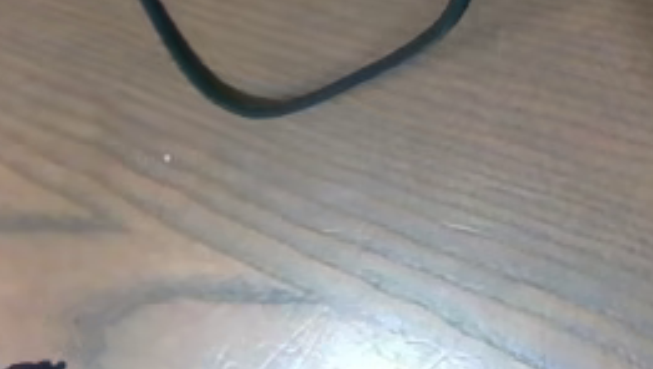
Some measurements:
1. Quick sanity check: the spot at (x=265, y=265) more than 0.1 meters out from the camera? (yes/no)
Yes
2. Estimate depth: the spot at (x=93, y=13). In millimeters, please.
324 millimeters
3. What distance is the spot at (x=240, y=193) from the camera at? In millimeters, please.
296 millimeters
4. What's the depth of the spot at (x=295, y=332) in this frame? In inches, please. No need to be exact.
11 inches
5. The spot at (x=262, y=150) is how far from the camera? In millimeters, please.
294 millimeters
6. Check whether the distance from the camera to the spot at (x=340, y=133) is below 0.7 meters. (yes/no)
Yes
